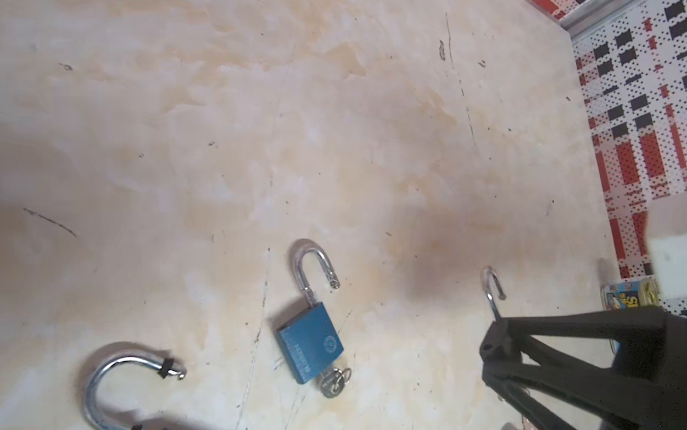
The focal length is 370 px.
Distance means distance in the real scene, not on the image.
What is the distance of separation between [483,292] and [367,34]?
0.250m

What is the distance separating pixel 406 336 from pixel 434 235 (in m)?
0.094

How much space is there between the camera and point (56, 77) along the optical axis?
0.644 ft

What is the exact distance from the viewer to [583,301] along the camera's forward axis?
485 mm

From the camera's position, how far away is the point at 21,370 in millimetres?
156

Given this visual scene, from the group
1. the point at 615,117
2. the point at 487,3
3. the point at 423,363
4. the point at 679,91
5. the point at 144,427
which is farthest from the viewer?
the point at 615,117

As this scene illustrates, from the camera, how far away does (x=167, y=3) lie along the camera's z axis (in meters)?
0.244

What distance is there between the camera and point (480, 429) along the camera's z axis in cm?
31.3

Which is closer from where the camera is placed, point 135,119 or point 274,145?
point 135,119

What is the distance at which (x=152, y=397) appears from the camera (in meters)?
0.180

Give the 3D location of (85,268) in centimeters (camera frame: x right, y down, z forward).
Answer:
(-12.7, 2.5, 18.0)

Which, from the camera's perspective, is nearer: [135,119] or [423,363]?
[135,119]

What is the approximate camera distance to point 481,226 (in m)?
0.387

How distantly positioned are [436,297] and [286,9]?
24.9 centimetres

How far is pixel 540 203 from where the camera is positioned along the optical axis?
1.557ft

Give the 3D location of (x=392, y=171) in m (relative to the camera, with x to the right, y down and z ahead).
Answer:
(0.043, -0.034, 0.327)

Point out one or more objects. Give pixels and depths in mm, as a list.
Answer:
- smaller open blue padlock (308, 347): 223 mm

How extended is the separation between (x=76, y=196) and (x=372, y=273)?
0.192m
